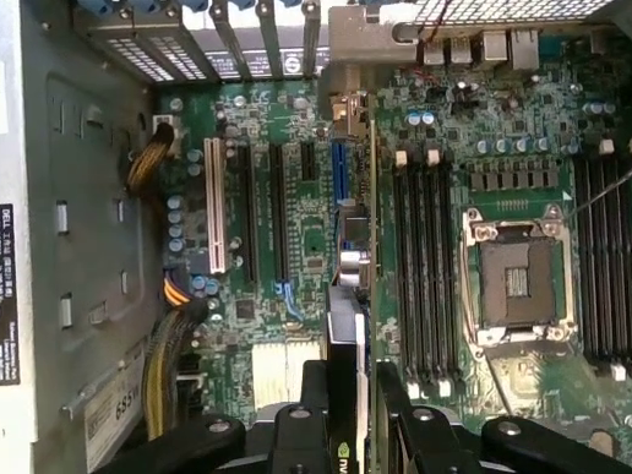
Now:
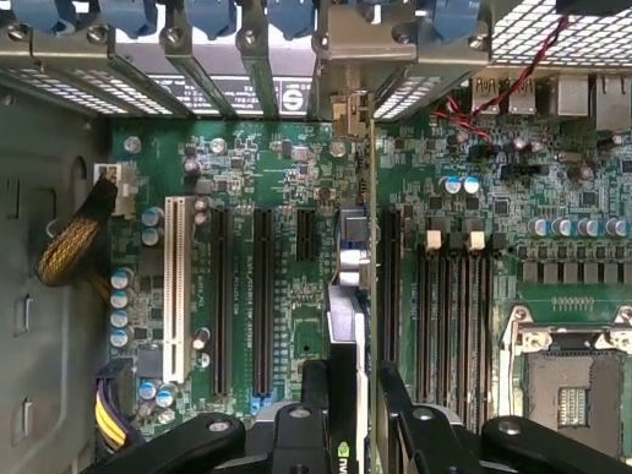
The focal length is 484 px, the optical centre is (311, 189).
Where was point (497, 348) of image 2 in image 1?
[457, 240]
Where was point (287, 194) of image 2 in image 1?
[292, 134]
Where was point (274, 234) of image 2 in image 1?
[285, 164]
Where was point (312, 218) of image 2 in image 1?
[312, 149]
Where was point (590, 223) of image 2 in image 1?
[520, 142]
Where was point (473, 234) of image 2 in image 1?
[430, 152]
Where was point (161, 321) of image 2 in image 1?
[205, 232]
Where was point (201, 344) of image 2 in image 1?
[236, 248]
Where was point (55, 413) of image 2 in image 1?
[138, 289]
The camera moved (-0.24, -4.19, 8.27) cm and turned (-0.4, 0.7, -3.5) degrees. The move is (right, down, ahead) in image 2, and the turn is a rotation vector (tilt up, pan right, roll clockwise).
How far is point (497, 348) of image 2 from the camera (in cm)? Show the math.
Same point in image 1: (457, 240)
Lens distortion: small
Without the rotation = (457, 240) rotated by (0.4, -0.7, 3.5) degrees = (447, 245)
Shift in y = 245 - 348 = -103 px
Pixels from centre = 245 - 189 = 56 px
Depth = (focal length * move down - pixels from centre * move ahead) / shift = (484 * (-4.19) - 56 * 8.27) / (-103) = (-2027.96 - 463.12) / (-103) = -2491.08 / (-103) = 24.2 cm
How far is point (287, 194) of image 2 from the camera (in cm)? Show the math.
Same point in image 1: (292, 134)
Lens distortion: small
Without the rotation = (292, 134) rotated by (0.4, -0.7, 3.5) degrees = (290, 129)
Shift in y = 129 - 194 = -65 px
Pixels from centre = 129 - 189 = -60 px
Depth = (focal length * move down - pixels from centre * move ahead) / shift = (484 * (-4.19) - (-60) * 8.27) / (-65) = (-2027.96 - (-496.2)) / (-65) = -1531.76 / (-65) = 23.6 cm
